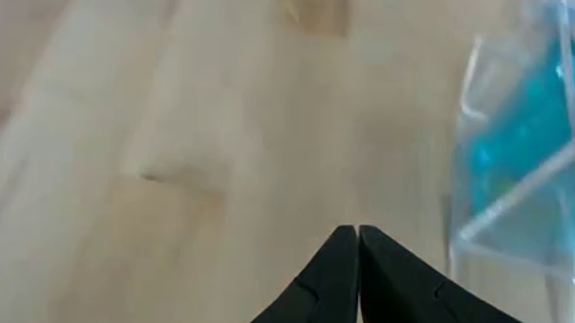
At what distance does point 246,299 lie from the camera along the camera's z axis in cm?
15.3

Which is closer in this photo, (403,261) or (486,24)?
(403,261)

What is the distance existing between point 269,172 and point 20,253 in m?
0.092

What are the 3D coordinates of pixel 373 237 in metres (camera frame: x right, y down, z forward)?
(0.020, 0.017, 0.096)

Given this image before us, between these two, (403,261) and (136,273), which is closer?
(403,261)

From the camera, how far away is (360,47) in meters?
0.219

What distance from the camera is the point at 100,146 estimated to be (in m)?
0.178

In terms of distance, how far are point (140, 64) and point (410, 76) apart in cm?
12.7

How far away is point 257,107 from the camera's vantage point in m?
0.195

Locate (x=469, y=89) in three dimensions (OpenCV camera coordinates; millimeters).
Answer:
(92, -36, 212)

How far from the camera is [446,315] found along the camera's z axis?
0.060 meters

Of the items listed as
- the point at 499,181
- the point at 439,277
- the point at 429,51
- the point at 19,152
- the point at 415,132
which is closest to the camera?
the point at 439,277

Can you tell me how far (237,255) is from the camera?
6.32 inches

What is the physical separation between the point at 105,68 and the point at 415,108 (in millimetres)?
141

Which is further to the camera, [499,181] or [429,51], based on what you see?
[429,51]

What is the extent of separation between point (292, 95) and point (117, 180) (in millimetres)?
82

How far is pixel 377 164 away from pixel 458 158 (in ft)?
0.128

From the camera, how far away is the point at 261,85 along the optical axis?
0.201 m

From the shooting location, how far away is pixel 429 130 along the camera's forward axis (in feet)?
0.646

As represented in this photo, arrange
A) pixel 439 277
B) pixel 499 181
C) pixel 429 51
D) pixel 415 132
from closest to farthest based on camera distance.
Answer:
pixel 439 277, pixel 499 181, pixel 415 132, pixel 429 51

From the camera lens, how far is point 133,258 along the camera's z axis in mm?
157

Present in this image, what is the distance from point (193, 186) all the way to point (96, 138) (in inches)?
1.74

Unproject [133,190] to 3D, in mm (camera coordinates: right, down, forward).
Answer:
(-58, 11, 170)
